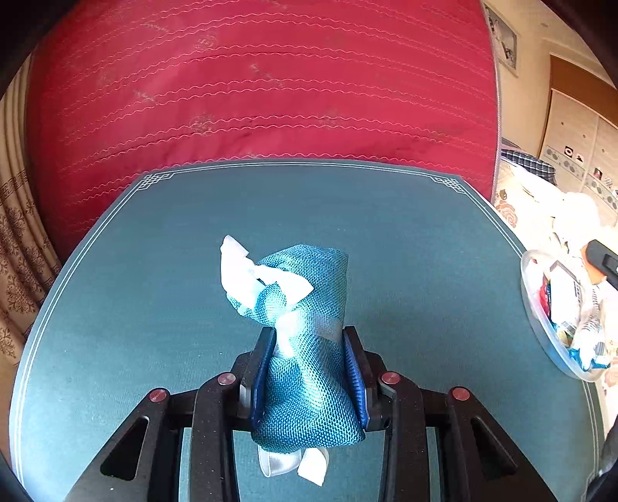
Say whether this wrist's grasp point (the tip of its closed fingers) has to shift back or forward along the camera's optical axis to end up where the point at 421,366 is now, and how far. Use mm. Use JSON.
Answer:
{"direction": "forward", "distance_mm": 39}

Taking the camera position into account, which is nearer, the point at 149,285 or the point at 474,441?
the point at 474,441

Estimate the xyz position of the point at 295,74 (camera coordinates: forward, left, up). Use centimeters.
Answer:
(42.3, 3.5, 47.2)

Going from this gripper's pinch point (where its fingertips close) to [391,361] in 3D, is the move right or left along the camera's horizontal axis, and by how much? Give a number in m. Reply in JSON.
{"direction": "right", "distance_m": 0.065}

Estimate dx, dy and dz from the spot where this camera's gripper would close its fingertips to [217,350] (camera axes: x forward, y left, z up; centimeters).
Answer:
(4.3, 7.4, -2.8)

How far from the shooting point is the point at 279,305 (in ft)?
0.338

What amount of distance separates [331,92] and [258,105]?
0.181 meters

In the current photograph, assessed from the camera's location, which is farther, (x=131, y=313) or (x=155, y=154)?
(x=155, y=154)

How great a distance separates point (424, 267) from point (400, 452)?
0.238 metres

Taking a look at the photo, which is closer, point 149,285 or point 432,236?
point 149,285

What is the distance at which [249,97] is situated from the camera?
17.24 inches

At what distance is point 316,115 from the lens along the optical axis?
486 mm

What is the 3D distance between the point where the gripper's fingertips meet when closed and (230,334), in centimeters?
8.7

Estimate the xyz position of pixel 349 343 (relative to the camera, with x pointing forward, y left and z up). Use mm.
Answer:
(96, -17, -30)

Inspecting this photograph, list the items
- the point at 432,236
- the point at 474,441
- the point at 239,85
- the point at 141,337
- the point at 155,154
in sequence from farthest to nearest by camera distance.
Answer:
the point at 155,154 > the point at 239,85 > the point at 432,236 > the point at 141,337 > the point at 474,441

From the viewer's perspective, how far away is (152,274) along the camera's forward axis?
0.737ft

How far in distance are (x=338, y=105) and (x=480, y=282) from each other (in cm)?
50.3

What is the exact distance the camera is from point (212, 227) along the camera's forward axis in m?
0.284

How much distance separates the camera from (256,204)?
32.3 centimetres

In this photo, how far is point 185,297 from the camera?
0.207m

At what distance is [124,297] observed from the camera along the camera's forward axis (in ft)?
0.652

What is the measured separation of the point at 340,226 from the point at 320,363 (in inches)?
9.15

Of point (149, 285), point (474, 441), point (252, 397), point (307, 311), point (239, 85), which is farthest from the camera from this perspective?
point (239, 85)

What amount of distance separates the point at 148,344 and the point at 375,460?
0.204 meters

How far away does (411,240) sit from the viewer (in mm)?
285

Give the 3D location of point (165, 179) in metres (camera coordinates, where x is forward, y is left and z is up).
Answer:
(0.392, 0.293, 0.188)

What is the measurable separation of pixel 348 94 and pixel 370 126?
102 mm
